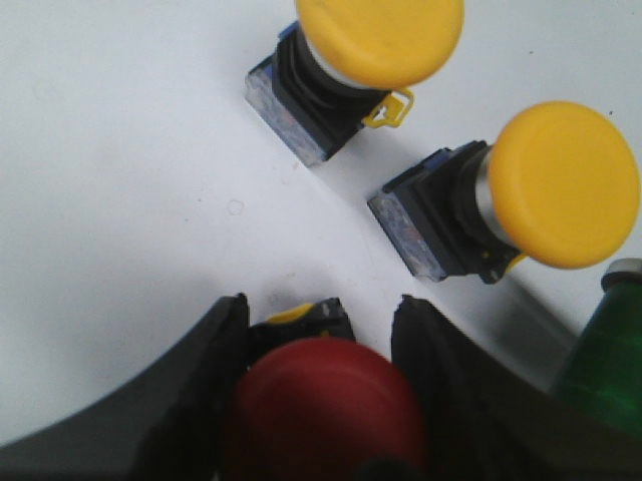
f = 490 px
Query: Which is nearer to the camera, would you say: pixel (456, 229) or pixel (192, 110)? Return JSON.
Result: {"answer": "pixel (456, 229)"}
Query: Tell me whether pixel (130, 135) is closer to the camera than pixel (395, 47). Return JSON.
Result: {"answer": false}
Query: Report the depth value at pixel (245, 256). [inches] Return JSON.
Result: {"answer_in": 6.4}
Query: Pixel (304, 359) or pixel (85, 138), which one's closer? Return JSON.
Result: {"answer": "pixel (304, 359)"}
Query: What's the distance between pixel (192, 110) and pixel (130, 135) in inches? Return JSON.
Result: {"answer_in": 0.8}
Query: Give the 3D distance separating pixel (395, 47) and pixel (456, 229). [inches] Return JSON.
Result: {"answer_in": 2.4}
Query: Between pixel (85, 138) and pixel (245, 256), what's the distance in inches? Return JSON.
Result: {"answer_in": 2.4}
